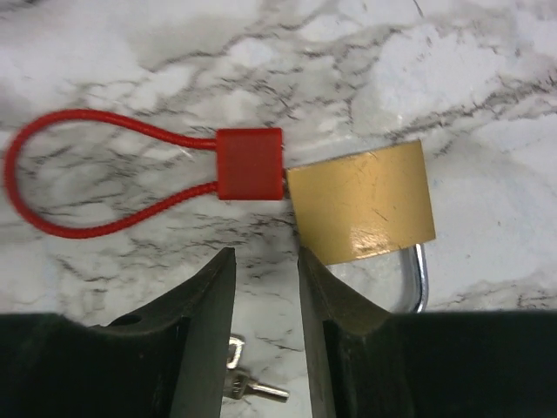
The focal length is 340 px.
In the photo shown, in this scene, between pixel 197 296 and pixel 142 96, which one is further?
pixel 142 96

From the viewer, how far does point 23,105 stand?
0.166 meters

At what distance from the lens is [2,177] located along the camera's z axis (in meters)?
0.169

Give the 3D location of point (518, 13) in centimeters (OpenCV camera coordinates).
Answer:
(11.8, -9.8, 16.9)

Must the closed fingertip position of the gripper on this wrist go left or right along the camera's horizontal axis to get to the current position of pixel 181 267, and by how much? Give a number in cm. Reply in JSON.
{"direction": "left", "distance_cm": 4.6}

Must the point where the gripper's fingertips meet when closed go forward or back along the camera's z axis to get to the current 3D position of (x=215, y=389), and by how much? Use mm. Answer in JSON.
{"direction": "back", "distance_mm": 48}

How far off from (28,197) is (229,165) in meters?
0.107

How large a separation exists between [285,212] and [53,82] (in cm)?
13.1

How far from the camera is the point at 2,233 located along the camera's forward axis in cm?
17.4

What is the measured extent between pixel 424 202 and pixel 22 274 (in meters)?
0.208

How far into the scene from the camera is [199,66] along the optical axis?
0.167m

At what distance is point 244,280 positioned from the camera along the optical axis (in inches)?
7.18

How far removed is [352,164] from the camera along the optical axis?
0.518 ft

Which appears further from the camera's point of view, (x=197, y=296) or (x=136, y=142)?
(x=136, y=142)

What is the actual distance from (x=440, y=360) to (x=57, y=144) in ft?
0.634

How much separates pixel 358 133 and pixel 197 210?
0.298 feet

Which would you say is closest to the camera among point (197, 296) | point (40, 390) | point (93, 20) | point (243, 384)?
point (40, 390)

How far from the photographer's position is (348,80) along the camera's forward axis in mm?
170

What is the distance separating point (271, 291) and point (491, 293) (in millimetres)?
123

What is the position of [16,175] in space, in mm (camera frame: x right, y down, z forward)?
(-133, -18, 170)

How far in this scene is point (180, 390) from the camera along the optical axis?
0.069m

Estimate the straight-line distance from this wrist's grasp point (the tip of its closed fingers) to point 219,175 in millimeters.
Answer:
43

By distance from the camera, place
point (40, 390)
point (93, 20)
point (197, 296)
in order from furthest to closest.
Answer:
point (93, 20)
point (197, 296)
point (40, 390)

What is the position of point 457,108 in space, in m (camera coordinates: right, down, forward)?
(0.091, -0.053, 0.174)

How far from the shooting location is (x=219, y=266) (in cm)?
11.8

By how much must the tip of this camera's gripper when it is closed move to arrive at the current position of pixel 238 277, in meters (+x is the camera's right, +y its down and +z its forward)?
(-0.016, 0.016, 0.033)

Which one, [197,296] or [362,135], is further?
[362,135]
